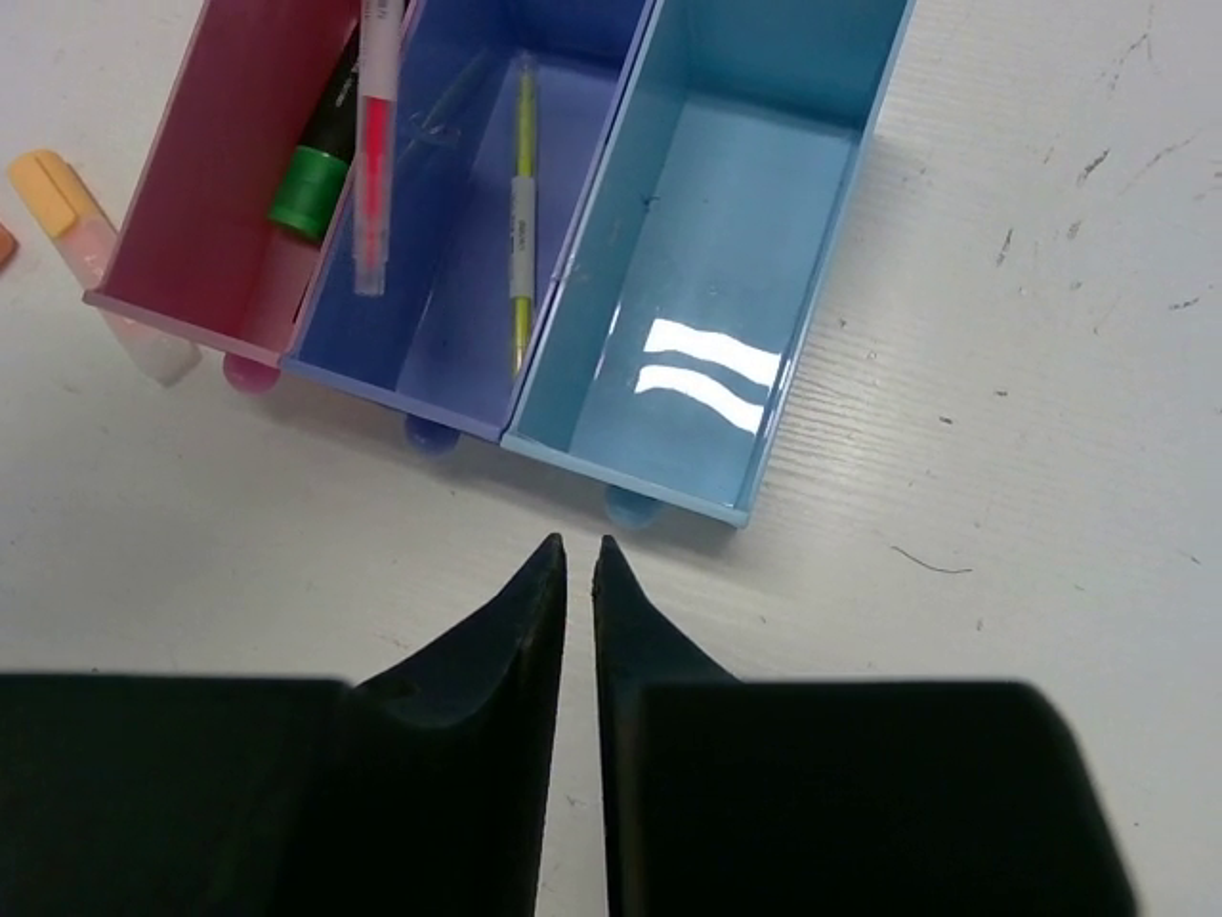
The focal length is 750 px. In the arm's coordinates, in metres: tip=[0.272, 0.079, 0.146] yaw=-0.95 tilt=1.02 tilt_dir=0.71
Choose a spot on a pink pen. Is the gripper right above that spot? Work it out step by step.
Pink pen: pixel (379, 144)
Going straight down, the gripper lands at: (644, 559)
Gap right in the image ≈ -0.065 m
Gap up in the image ≈ 0.113 m
Image right, in the arm's axes = (cos(yaw), sin(yaw)) = (cos(-0.95), sin(-0.95)) = (0.582, -0.813)
Image up, in the arm's axes = (-sin(yaw), cos(yaw)) = (0.813, 0.582)
Move = gap right · image right + gap up · image up = -0.065 · (0.582, -0.813) + 0.113 · (0.813, 0.582) = (0.054, 0.119) m
New position = tip + move = (0.272, 0.079) + (0.054, 0.119) = (0.326, 0.198) m
Distance to move = √(0.054² + 0.119²) = 0.131 m
Lined up (within 0.02 m)? 0.131 ≥ 0.02, so no
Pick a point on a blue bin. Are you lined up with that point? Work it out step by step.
Blue bin: pixel (449, 287)
Going straight down, the gripper lands at: (644, 559)
Gap right in the image ≈ -0.078 m
Gap up in the image ≈ 0.107 m
Image right, in the arm's axes = (cos(yaw), sin(yaw)) = (cos(-0.95), sin(-0.95)) = (0.582, -0.813)
Image up, in the arm's axes = (-sin(yaw), cos(yaw)) = (0.813, 0.582)
Move = gap right · image right + gap up · image up = -0.078 · (0.582, -0.813) + 0.107 · (0.813, 0.582) = (0.042, 0.126) m
New position = tip + move = (0.272, 0.079) + (0.042, 0.126) = (0.314, 0.205) m
Distance to move = √(0.042² + 0.126²) = 0.133 m
Lined up (within 0.02 m)? 0.133 ≥ 0.02, so no
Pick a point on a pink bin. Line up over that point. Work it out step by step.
Pink bin: pixel (201, 211)
Going straight down, the gripper lands at: (644, 559)
Gap right in the image ≈ -0.158 m
Gap up in the image ≈ 0.124 m
Image right, in the arm's axes = (cos(yaw), sin(yaw)) = (cos(-0.95), sin(-0.95)) = (0.582, -0.813)
Image up, in the arm's axes = (-sin(yaw), cos(yaw)) = (0.813, 0.582)
Move = gap right · image right + gap up · image up = -0.158 · (0.582, -0.813) + 0.124 · (0.813, 0.582) = (0.009, 0.201) m
New position = tip + move = (0.272, 0.079) + (0.009, 0.201) = (0.281, 0.280) m
Distance to move = √(0.009² + 0.201²) = 0.201 m
Lined up before moving (within 0.02 m)? 0.201 ≥ 0.02, so no
